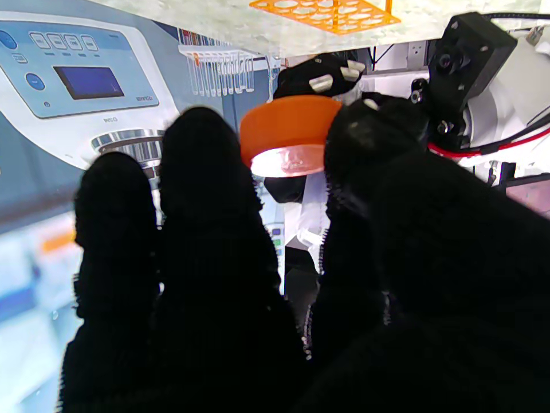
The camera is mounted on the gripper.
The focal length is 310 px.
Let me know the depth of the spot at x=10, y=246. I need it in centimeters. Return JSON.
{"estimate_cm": 49.2}
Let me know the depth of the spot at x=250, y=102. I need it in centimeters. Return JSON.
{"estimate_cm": 122.0}
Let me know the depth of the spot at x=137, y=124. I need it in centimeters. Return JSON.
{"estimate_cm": 73.0}
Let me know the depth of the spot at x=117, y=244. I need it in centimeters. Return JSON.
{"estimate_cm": 9.2}
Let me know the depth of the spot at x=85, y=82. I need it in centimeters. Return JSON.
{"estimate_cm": 60.7}
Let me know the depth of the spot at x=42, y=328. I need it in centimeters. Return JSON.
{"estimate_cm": 53.9}
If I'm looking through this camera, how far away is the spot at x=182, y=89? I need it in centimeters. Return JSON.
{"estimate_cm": 88.9}
